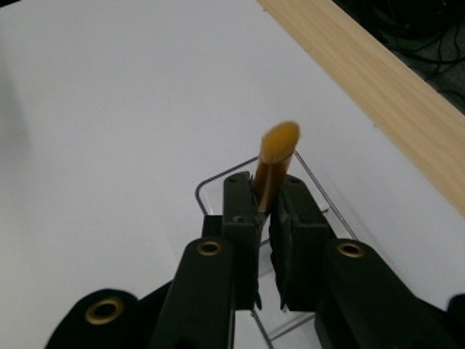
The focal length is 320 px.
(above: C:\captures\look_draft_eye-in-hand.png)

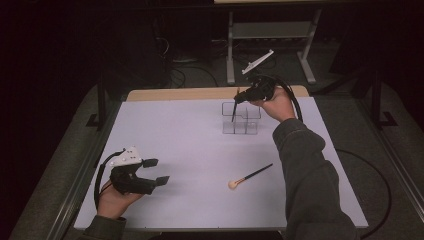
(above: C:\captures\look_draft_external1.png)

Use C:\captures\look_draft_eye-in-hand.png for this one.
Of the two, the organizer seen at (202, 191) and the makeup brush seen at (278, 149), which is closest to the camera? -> the makeup brush
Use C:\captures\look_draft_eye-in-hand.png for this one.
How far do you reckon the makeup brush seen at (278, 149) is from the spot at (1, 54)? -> about 44.6 cm
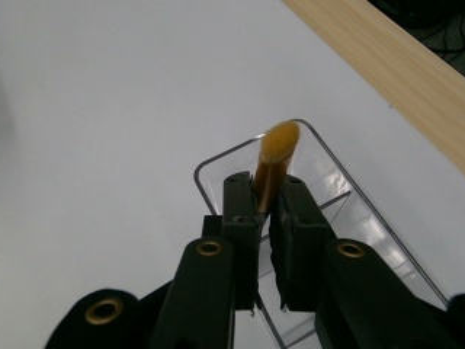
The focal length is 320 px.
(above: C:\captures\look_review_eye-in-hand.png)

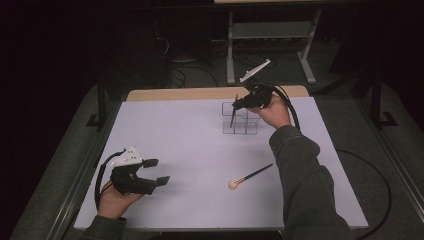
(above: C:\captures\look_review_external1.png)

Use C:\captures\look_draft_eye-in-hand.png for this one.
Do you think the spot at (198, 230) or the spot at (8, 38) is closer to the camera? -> the spot at (198, 230)
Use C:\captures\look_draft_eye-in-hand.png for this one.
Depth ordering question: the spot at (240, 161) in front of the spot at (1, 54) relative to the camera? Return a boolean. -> true
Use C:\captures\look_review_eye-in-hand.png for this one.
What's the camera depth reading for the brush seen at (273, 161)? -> about 8.5 cm
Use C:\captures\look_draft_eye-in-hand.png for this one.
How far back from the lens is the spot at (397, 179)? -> about 27.9 cm
